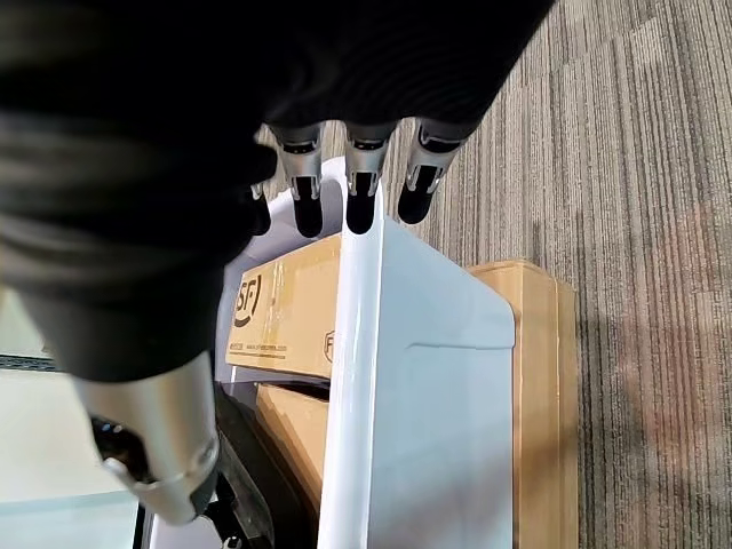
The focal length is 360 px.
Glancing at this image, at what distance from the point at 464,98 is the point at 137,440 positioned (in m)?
0.092

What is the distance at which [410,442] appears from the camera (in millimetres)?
193

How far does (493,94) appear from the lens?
75 millimetres

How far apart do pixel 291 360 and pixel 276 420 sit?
13.9 centimetres

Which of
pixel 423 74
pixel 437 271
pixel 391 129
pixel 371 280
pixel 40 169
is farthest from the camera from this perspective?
pixel 437 271

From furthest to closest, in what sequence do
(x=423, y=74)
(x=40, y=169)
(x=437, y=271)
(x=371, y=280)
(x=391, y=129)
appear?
(x=437, y=271) > (x=371, y=280) > (x=391, y=129) > (x=423, y=74) > (x=40, y=169)

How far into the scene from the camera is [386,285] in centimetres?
18.0

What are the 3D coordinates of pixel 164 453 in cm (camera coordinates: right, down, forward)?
(-3.6, 3.2, 7.2)

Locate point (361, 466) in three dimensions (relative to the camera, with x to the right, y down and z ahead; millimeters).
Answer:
(6, 76, 158)

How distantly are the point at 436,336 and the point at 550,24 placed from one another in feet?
1.859

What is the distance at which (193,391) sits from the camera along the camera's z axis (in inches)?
2.68

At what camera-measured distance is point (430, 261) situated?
21.2cm

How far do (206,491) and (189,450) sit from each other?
2.0 cm

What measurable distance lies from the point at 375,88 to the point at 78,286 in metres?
0.058

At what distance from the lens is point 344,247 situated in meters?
0.176

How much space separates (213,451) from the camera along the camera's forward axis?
83 mm

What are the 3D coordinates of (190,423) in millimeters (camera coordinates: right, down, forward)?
(-31, 26, 71)

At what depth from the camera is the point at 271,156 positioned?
0.202ft

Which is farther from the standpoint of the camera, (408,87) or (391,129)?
(391,129)

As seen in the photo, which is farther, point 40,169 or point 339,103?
point 339,103

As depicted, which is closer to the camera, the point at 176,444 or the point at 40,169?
the point at 40,169

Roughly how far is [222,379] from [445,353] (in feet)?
1.050

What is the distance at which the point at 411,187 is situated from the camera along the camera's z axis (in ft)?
0.443
